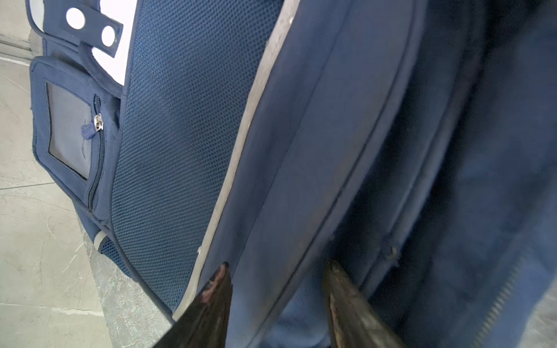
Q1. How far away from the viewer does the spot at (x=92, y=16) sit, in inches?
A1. From where the picture was taken, the spot at (x=92, y=16) is about 5.7 in away.

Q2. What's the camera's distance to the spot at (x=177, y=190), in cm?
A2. The z-distance from the camera to the spot at (x=177, y=190) is 13.8 cm.

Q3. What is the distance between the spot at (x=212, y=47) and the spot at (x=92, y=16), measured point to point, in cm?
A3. Taking depth into account, the spot at (x=212, y=47) and the spot at (x=92, y=16) are 11.9 cm apart.

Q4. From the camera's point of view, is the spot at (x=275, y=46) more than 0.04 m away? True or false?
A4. true

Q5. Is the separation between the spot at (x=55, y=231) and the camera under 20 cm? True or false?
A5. false

